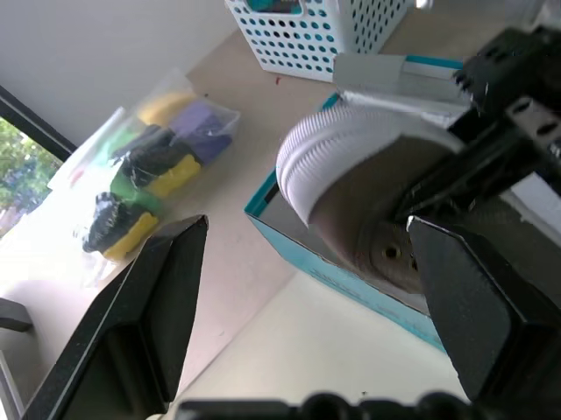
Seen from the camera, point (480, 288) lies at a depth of 7.0 cm.
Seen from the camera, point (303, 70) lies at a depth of 43.7 cm.
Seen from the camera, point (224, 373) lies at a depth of 29.0 cm.
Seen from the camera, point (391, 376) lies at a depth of 24.2 cm.
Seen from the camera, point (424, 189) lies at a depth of 15.8 cm.
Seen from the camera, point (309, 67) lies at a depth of 42.8 cm.
